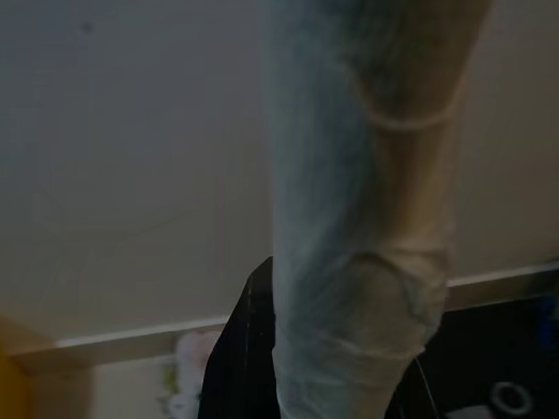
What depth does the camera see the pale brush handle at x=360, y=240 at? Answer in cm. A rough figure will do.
5 centimeters.
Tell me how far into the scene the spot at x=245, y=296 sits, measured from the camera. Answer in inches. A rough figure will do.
3 inches.
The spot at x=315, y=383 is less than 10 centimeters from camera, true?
Yep.
